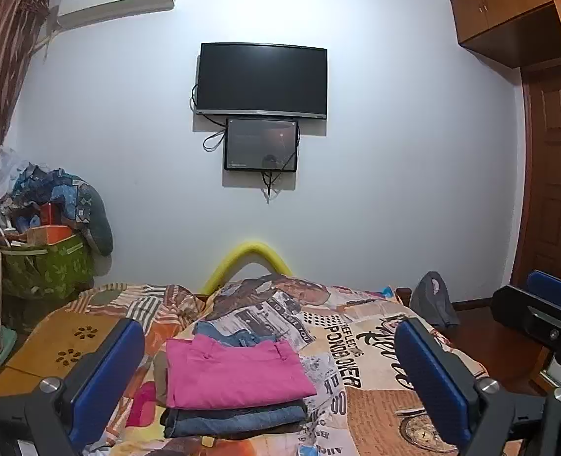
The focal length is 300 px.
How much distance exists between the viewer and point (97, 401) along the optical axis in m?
0.074

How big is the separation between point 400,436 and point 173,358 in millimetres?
435

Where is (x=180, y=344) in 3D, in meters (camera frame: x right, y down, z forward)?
(-0.196, 0.229, 0.544)

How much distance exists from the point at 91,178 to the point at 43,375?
1.367 meters

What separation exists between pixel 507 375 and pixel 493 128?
172.4cm

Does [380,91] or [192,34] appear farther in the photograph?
[380,91]

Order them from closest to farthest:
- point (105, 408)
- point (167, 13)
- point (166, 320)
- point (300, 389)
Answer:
point (105, 408)
point (300, 389)
point (166, 320)
point (167, 13)

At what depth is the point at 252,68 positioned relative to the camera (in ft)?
4.926

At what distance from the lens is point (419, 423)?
422mm

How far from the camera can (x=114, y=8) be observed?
130.1 centimetres

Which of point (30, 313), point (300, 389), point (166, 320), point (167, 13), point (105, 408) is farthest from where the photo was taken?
point (167, 13)

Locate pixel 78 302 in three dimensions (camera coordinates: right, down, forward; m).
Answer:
(-0.794, 0.293, 0.976)

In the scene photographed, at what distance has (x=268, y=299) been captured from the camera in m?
0.919

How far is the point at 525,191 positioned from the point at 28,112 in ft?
12.106

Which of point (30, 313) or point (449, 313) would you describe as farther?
point (449, 313)

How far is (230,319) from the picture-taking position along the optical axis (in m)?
0.839

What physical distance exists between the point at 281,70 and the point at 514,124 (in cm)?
192.9

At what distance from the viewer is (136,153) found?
62.03 inches

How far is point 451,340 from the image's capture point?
1613 mm

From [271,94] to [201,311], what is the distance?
1164 millimetres

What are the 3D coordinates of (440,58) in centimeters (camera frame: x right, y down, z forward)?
(113.2, -118.9, 166.2)

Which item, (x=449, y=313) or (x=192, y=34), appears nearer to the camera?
(x=192, y=34)

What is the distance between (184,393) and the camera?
0.432 meters
